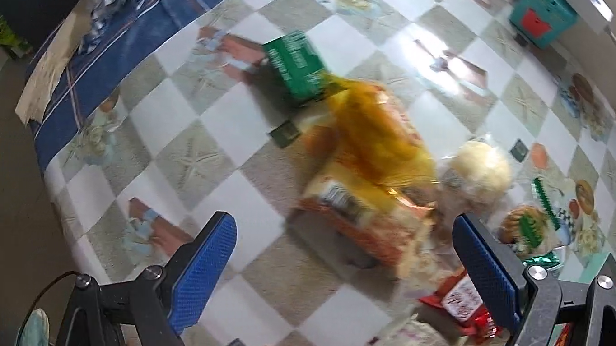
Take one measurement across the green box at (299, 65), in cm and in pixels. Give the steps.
Real span ~ 3.9 cm
Endpoints: (280, 77), (318, 55)
Apparent span = sqrt((318 - 280)**2 + (77 - 55)**2) = 44 px
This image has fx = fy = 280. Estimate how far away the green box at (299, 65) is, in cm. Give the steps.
Distance = focal length * real span / apparent span = 280 * 3.9 / 44 = 24.8 cm
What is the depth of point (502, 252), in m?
0.075
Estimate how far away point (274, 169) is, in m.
0.234
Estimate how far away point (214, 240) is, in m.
0.089
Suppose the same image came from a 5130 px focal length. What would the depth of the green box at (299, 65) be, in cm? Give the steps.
Distance = focal length * real span / apparent span = 5130 * 3.9 / 44 = 454.7 cm
